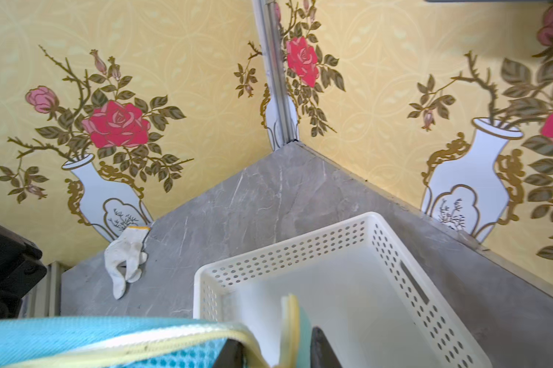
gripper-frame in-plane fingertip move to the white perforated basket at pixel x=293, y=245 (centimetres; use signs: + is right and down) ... (4, 19)
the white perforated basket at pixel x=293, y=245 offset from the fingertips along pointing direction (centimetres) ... 31
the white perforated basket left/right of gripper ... right
